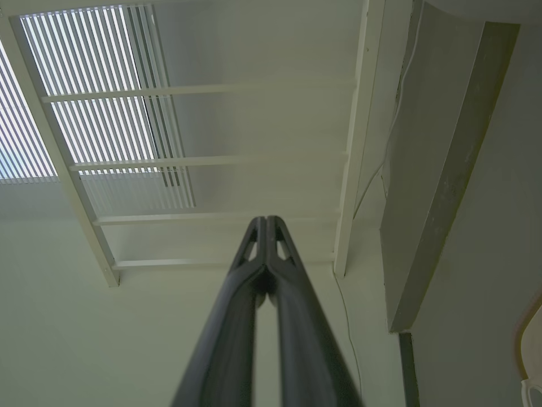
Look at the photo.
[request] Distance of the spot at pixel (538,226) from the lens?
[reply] Along the camera's viewing axis, the spot at pixel (538,226) is 50 cm out.
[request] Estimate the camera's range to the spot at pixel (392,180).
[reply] The spot at pixel (392,180) appears at a camera distance of 94 cm.
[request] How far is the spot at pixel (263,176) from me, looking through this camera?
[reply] Seen from the camera, the spot at pixel (263,176) lies at a depth of 106 cm.
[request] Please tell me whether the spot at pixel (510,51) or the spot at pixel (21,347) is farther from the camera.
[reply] Seen from the camera, of the spot at pixel (510,51) and the spot at pixel (21,347) the further one is the spot at pixel (21,347).
